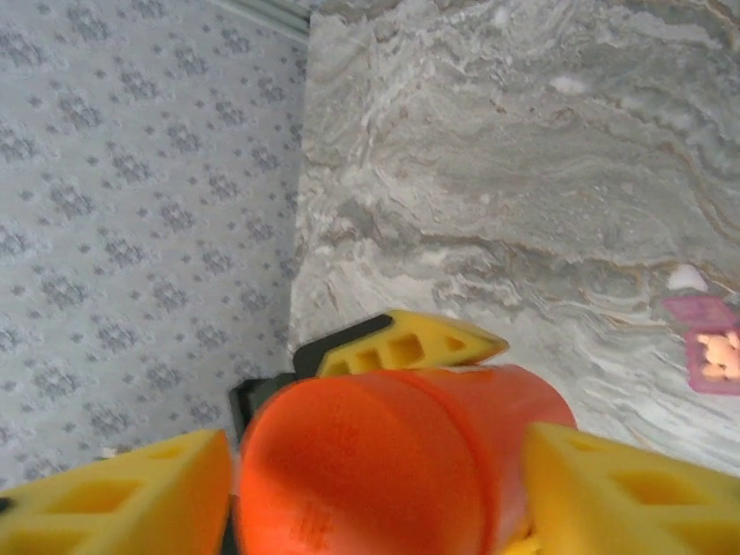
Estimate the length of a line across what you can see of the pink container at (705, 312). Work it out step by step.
True size ≈ 5.9 cm
Edge pixels: (701, 296), (701, 392)
Size in pixels = 392 - 296 = 96 px
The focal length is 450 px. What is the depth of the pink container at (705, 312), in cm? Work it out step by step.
Distance = focal length · true size / size in pixels = 450 · 5.9 / 96 = 27.7 cm
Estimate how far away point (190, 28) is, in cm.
66.4
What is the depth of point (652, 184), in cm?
31.2
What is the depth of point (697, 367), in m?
0.27
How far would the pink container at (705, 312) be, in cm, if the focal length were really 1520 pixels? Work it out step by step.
Distance = focal length · true size / size in pixels = 1520 · 5.9 / 96 = 93.4 cm
